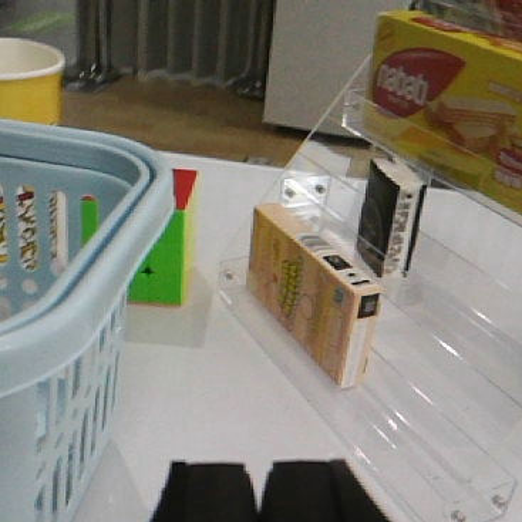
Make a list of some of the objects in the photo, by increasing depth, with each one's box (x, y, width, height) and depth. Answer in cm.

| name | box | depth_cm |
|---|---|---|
| tan cardboard box | [247, 205, 134, 183] | 50.6 |
| green and red box | [128, 169, 70, 137] | 59.0 |

